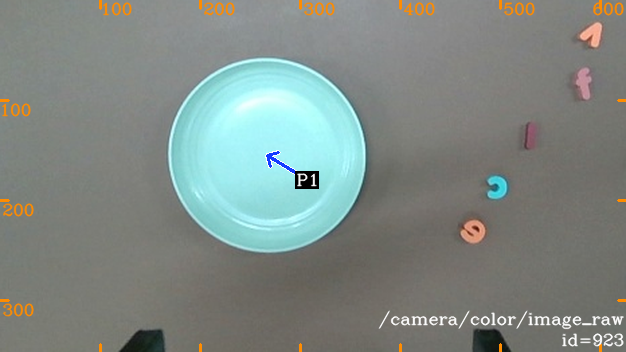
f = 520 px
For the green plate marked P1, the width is 197mm.
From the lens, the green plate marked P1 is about 541mm away.
